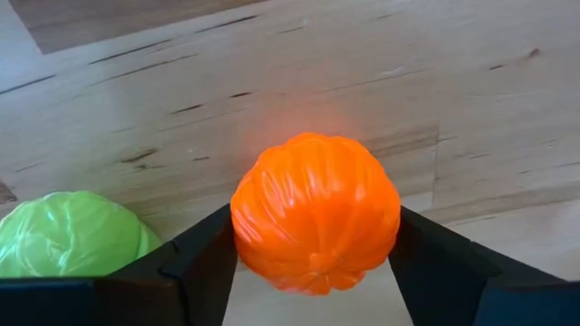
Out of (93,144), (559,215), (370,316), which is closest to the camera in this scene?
(93,144)

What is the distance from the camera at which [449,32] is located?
87 mm

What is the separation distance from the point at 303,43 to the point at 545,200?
124 millimetres

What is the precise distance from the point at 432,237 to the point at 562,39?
7.4 centimetres

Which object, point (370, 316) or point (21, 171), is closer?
point (21, 171)

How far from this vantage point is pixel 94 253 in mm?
83

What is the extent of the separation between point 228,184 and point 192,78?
0.040 meters

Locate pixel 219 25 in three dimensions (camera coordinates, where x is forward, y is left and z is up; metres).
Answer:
(0.082, 0.019, 0.038)

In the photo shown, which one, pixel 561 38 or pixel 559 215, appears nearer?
pixel 561 38

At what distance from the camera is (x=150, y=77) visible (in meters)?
0.088

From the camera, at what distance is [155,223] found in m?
0.118

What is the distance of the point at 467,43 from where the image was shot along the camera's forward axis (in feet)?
0.293

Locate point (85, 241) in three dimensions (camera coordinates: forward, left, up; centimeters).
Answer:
(8.2, 5.7, -2.2)

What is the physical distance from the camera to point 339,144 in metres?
0.088

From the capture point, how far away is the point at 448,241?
0.246ft

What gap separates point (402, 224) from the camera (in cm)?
9.0

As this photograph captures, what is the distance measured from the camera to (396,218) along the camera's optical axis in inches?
3.31

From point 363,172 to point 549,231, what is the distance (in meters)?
0.120

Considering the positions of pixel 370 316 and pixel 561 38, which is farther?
pixel 370 316

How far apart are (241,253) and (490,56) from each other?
3.79 inches

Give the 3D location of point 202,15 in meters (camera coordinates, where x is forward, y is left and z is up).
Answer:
(0.081, 0.024, 0.040)

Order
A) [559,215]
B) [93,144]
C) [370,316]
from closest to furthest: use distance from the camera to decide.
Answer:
[93,144] → [559,215] → [370,316]

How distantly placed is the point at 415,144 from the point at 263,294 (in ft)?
0.331
